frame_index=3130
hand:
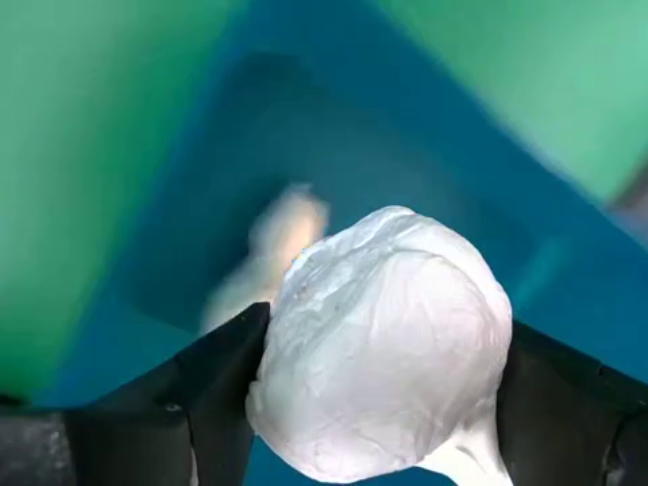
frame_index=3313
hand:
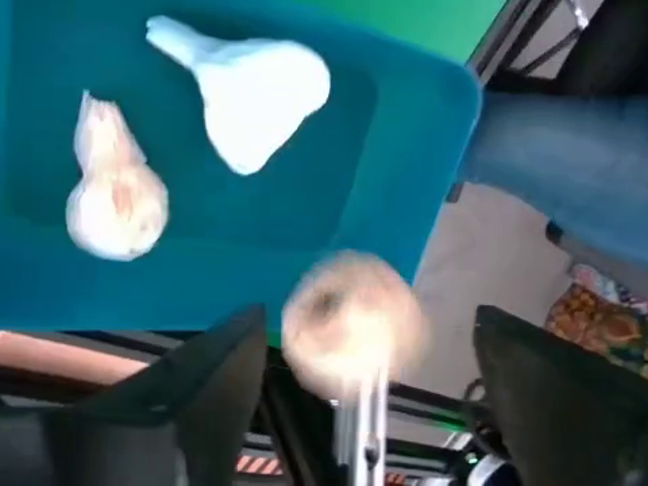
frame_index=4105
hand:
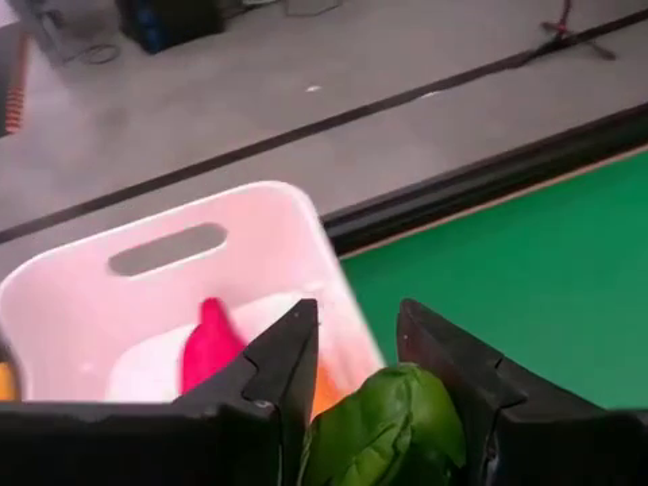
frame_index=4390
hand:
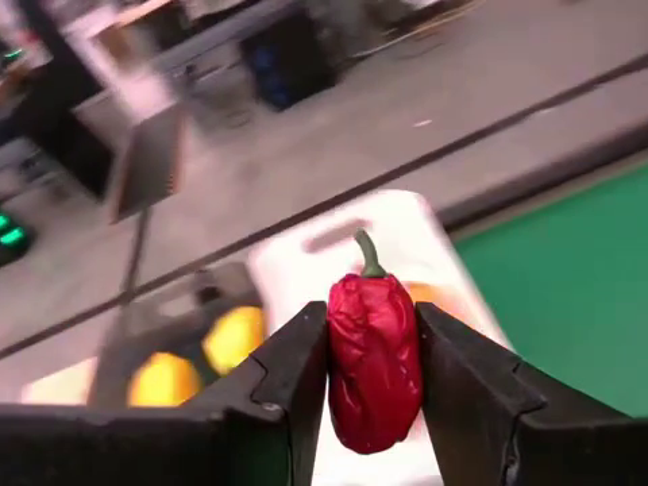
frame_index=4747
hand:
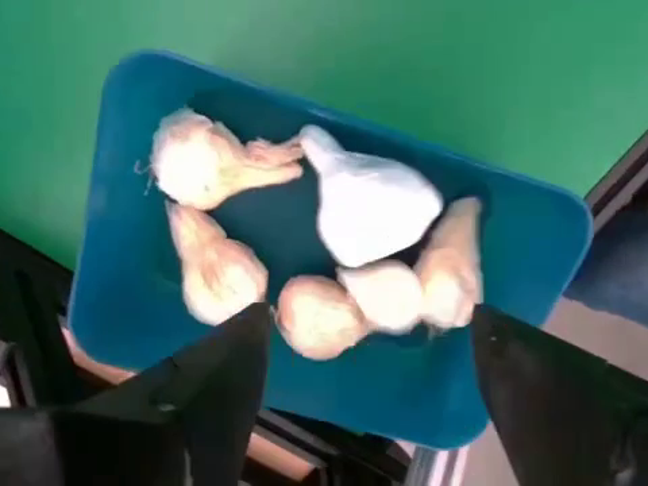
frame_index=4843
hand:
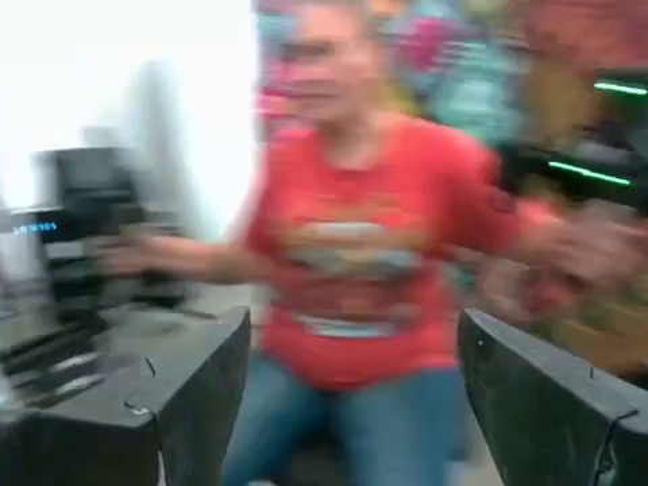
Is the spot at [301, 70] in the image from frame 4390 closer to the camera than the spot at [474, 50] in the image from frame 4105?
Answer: no
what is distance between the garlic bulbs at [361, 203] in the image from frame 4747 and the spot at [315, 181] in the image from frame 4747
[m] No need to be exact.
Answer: around 0.06 metres
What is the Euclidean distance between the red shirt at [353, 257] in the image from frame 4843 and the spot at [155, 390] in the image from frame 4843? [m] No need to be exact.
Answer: around 0.71 metres
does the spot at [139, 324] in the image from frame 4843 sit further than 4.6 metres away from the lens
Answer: no
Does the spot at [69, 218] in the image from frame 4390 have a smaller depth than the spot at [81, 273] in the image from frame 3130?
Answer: no
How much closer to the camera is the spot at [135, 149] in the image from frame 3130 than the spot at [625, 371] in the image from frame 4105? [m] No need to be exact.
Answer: 0.06 metres
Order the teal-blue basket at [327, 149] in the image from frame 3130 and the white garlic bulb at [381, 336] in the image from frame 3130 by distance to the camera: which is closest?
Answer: the white garlic bulb
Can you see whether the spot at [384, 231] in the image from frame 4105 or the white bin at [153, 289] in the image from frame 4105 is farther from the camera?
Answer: the spot at [384, 231] in the image from frame 4105
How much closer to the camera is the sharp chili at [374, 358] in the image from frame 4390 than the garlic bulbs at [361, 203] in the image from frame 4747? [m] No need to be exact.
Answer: 0.09 metres
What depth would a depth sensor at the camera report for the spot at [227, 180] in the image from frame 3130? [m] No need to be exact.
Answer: around 0.16 metres
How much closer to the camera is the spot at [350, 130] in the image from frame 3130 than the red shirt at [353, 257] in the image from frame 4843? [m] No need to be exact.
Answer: 0.60 metres
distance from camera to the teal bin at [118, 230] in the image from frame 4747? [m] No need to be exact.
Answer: around 0.20 metres
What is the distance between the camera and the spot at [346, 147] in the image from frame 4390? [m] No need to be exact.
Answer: around 2.12 metres
